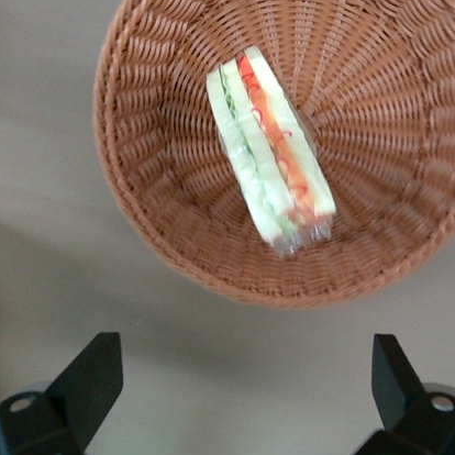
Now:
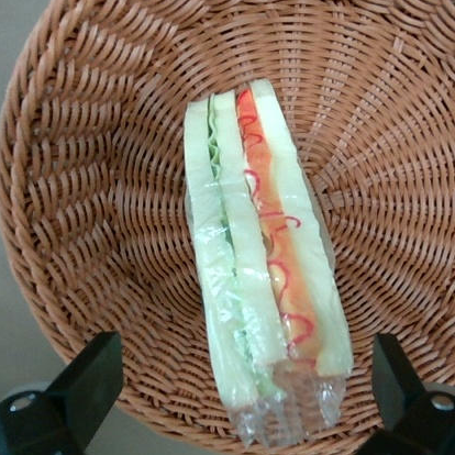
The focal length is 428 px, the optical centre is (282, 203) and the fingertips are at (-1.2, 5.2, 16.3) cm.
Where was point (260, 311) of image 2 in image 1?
[274, 185]
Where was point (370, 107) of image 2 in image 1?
[332, 47]
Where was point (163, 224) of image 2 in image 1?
[208, 163]
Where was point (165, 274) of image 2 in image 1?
[216, 198]
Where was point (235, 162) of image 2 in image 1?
[245, 105]
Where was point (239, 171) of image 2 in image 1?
[248, 111]
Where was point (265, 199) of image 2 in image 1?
[267, 124]
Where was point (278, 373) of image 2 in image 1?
[291, 217]
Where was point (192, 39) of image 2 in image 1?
[199, 28]
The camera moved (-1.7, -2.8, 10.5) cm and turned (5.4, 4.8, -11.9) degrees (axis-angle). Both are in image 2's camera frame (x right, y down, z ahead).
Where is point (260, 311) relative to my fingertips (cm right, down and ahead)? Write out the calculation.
Match in image 1: (274, 185)
Lens distortion: small
Without the rotation = (274, 185) rotated by (-5.4, -4.8, 11.9) degrees = (238, 220)
Shift in y = 220 − 311 = -91 px
Pixels from centre = 220 − 203 = 17 px
Depth = (focal length × move down − pixels from centre × move ahead) ÷ shift = (428 × (-2.8) − 17 × 10.5) ÷ (-91) = (-1198.4 − 178.5) ÷ (-91) = -1376.9 ÷ (-91) = 15.1 cm
Right of the camera = (x − centre x) × depth ÷ focal length = (260 − 282) × 15.1 ÷ 428 = -0.8 cm
Down from the camera = (y − centre y) × depth ÷ focal length = (311 − 203) × 15.1 ÷ 428 = 3.8 cm
Offset = (right, down, depth) − fingertips = (-0.8, 3.8, 15.1) − (-1.2, 5.2, 16.3) = (0.4, -1.4, -1.2) cm
Would closing now pinch that exact spot? maybe
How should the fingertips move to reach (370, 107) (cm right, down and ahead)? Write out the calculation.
Match in image 1: (332, 47)
Lens distortion: small
Without the rotation = (332, 47) rotated by (-5.4, -4.8, 11.9) degrees = (321, 102)
Shift in x = 321 − 370 = -49 px
Pixels from centre = 321 − 282 = 39 px
Depth = (focal length × move right − pixels from centre × move ahead) ÷ shift = (428 × (-1.7) − 39 × 10.5) ÷ (-49) = (-727.6 − 409.5) ÷ (-49) = -1137.1 ÷ (-49) = 23.2 cm
Right of the camera = (x − centre x) × depth ÷ focal length = (370 − 282) × 23.2 ÷ 428 = 4.8 cm
Down from the camera = (y − centre y) × depth ÷ focal length = (107 − 203) × 23.2 ÷ 428 = -5.2 cm
Offset = (right, down, depth) − fingertips = (4.8, -5.2, 23.2) − (-1.2, 5.2, 16.3) = (6.0, -10.4, 6.9) cm
Would closing now pinch that exact spot? no
